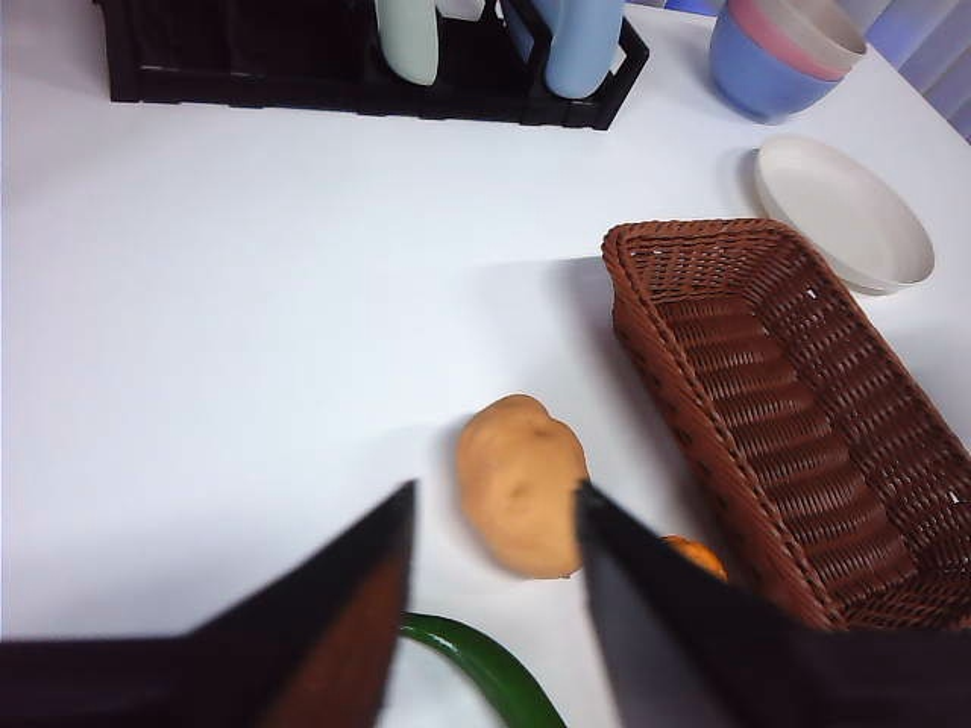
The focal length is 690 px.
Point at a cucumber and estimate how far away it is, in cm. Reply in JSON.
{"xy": [486, 666], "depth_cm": 30.8}
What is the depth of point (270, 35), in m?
0.511
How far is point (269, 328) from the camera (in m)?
0.390
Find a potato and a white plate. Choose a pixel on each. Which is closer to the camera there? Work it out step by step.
Potato: pixel (519, 481), depth ≈ 31.5 cm
White plate: pixel (844, 208), depth ≈ 69.7 cm
Compare the depths: 31.5 < 69.7
Closer to the camera: potato
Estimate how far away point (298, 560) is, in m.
0.324
